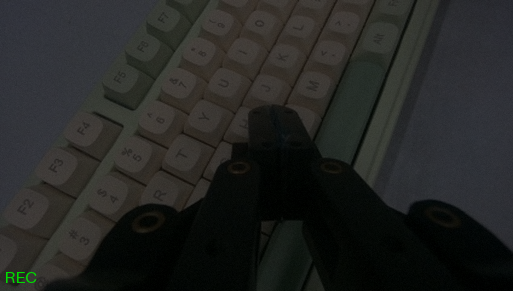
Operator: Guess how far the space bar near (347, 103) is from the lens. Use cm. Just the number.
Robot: 11.3
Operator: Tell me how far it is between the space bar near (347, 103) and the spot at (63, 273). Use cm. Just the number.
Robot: 13.1
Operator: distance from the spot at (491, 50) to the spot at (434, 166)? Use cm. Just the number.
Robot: 7.7
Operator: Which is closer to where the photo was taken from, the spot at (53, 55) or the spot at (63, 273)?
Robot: spot at (63, 273)
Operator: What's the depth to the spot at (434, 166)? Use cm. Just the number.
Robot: 12.6
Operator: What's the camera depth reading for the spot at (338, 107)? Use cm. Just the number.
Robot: 11.3
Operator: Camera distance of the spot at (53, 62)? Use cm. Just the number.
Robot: 18.7
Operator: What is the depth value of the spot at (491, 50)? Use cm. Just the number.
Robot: 14.3
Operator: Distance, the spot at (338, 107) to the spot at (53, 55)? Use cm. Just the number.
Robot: 20.4
